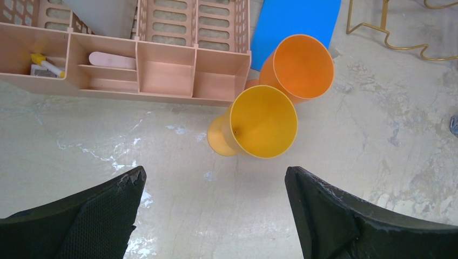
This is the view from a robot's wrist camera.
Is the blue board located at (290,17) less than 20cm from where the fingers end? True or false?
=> false
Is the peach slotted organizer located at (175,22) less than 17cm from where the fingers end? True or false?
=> false
